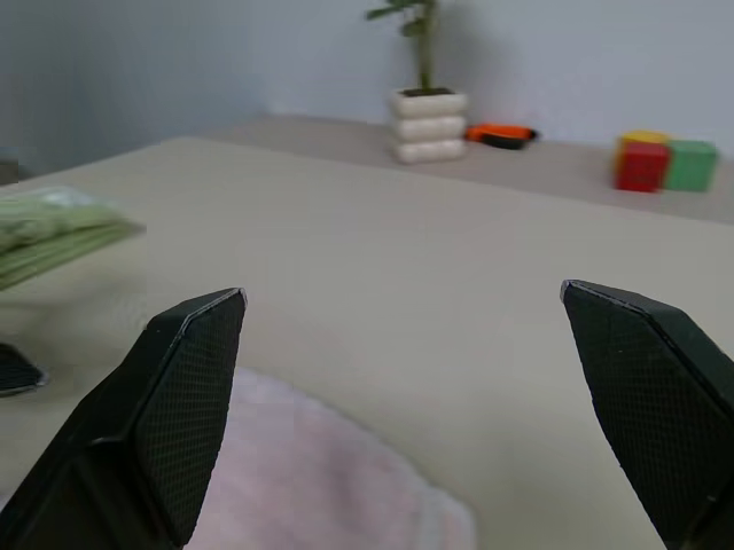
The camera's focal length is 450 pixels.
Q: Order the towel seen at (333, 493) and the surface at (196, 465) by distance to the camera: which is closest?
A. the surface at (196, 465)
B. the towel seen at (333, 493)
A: A. the surface at (196, 465)
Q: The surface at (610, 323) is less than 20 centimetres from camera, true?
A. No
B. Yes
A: B. Yes
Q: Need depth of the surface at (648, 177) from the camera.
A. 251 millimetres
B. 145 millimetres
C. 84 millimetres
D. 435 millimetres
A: D. 435 millimetres
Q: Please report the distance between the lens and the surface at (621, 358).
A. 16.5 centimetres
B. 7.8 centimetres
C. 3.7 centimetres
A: B. 7.8 centimetres
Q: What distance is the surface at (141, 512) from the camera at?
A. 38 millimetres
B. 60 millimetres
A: B. 60 millimetres
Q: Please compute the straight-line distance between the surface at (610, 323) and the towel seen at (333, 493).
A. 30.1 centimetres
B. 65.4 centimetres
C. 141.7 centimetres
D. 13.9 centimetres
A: D. 13.9 centimetres
